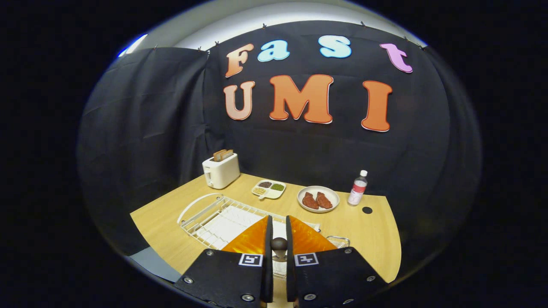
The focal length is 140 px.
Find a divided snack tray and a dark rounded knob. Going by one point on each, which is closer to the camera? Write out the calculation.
Divided snack tray: at (268, 189), depth ≈ 67.2 cm
Dark rounded knob: at (279, 244), depth ≈ 8.9 cm
Depths: 8.9 < 67.2
Answer: dark rounded knob
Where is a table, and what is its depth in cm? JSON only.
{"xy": [368, 239], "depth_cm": 33.6}
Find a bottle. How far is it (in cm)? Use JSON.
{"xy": [357, 188], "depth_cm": 50.6}
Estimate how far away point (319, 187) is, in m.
0.657
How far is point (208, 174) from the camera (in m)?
0.618
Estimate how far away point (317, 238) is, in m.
0.090
